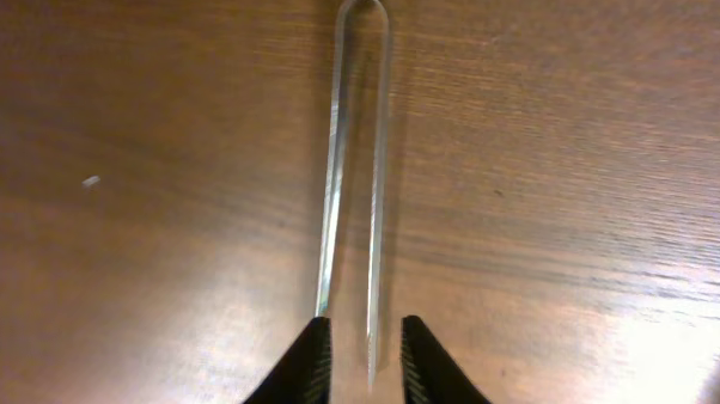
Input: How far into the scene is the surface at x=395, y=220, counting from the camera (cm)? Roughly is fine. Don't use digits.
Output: Twenty-two centimetres
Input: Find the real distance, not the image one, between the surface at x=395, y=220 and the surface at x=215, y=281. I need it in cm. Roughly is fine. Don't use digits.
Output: Thirteen centimetres
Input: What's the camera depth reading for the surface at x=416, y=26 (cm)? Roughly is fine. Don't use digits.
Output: Eighteen centimetres
